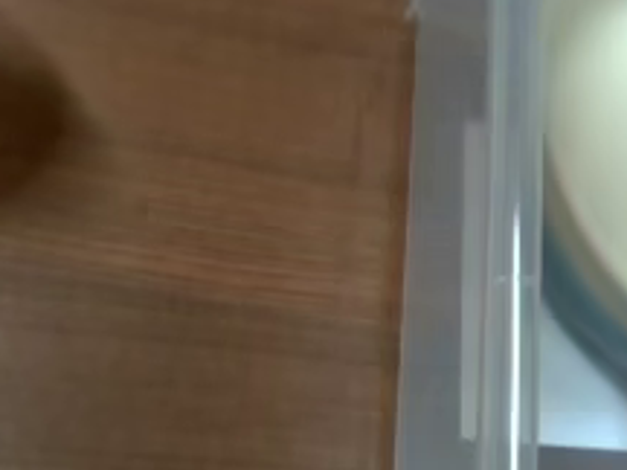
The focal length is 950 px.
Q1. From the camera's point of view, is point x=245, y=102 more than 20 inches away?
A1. no

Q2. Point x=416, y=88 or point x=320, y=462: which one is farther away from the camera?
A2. point x=416, y=88

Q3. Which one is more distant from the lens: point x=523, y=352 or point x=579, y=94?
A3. point x=579, y=94

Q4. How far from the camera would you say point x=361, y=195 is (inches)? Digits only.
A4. 13.9

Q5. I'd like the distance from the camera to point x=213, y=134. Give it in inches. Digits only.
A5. 13.6

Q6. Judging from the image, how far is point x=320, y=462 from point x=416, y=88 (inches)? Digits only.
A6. 5.9

